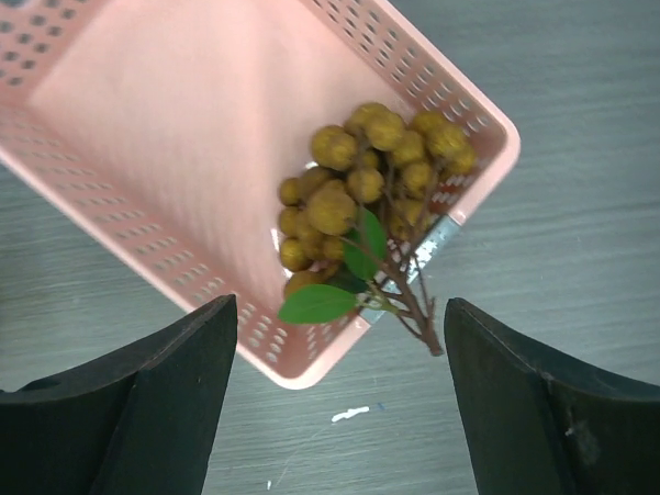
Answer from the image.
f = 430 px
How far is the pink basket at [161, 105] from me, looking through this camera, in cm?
Approx. 31.7 cm

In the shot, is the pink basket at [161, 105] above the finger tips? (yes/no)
Yes

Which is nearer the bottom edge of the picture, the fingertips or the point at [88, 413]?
The point at [88, 413]

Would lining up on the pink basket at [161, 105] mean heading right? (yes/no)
No

